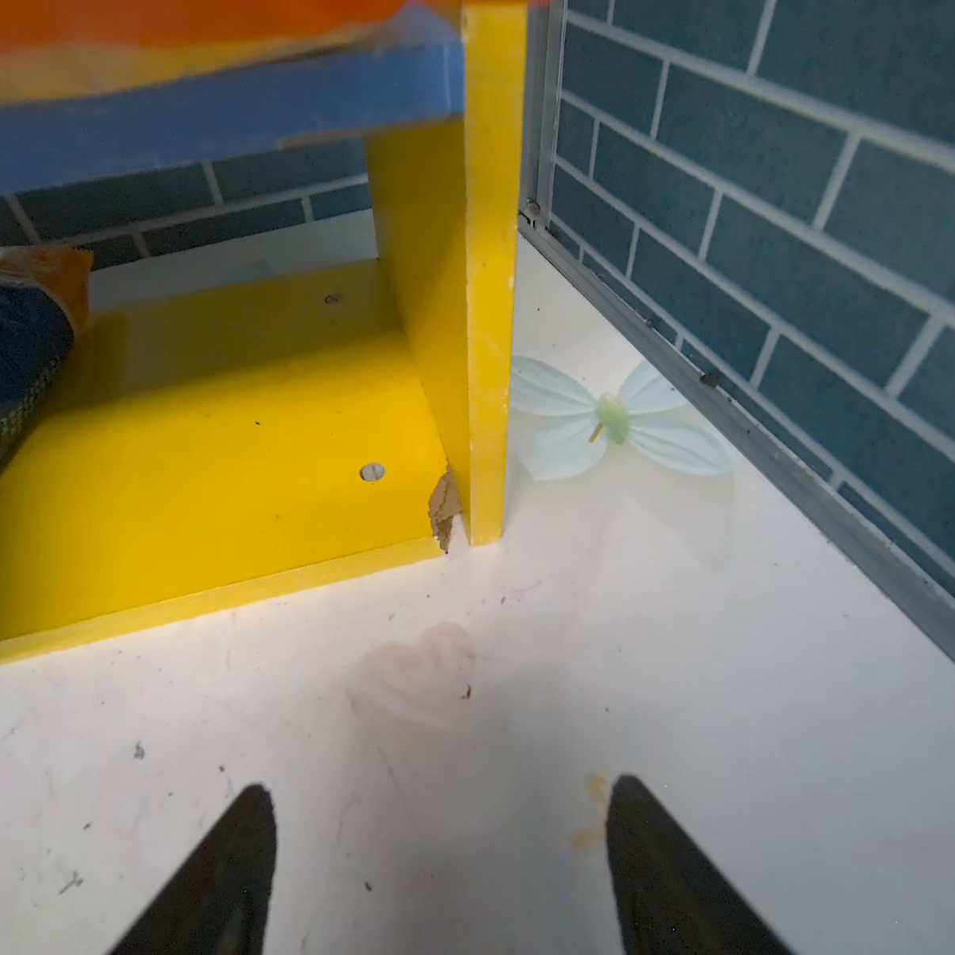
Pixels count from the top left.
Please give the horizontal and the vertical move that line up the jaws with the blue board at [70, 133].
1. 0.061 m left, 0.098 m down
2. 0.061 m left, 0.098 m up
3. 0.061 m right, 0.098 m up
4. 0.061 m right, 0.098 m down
2

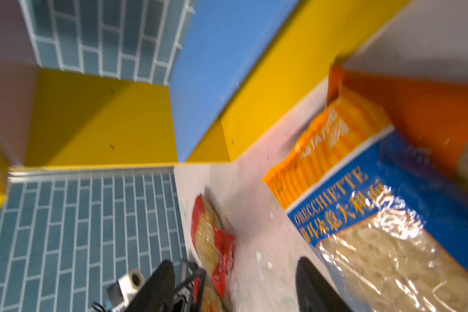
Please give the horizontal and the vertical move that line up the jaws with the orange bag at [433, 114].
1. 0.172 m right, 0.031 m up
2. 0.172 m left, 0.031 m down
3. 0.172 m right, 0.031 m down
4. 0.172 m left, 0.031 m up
1

